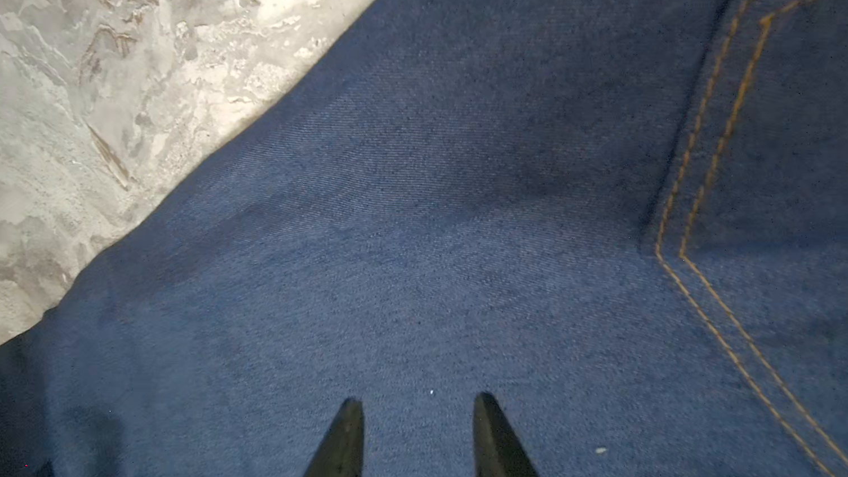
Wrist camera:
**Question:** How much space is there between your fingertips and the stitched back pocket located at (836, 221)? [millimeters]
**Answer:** 119 millimeters.

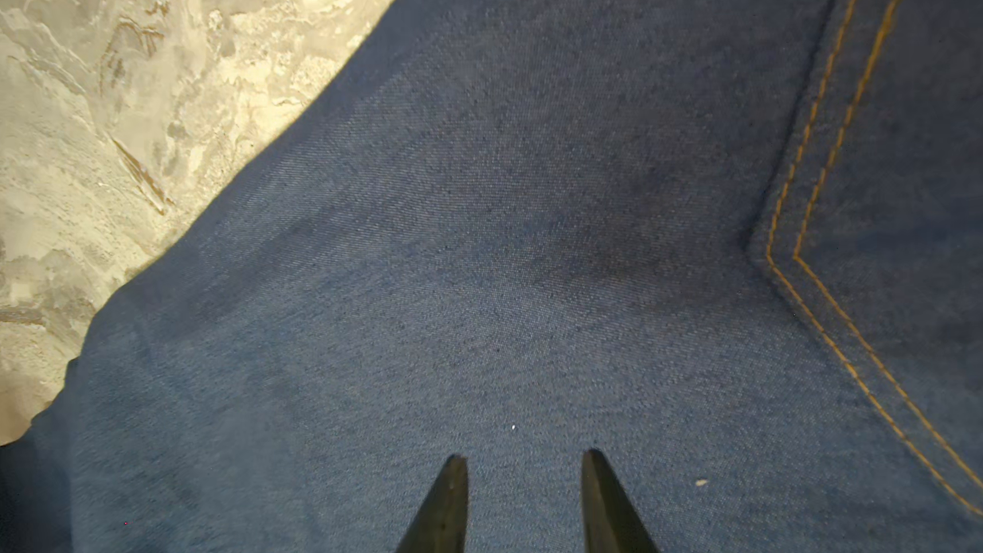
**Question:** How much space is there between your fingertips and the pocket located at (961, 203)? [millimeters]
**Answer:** 117 millimeters.

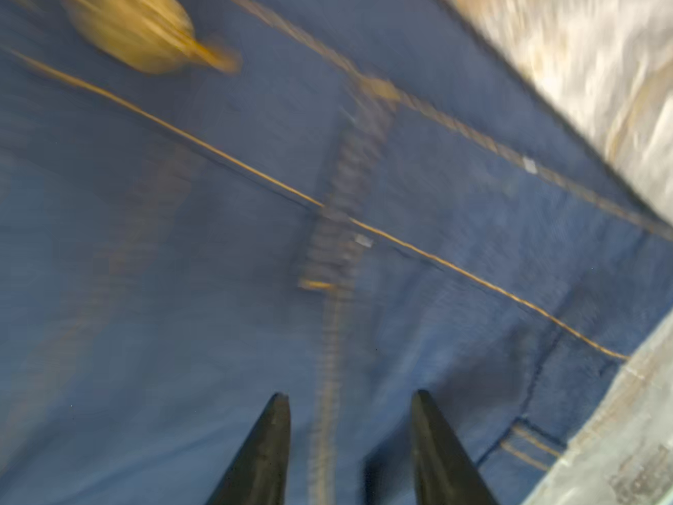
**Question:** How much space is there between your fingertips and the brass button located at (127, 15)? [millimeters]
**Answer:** 121 millimeters.

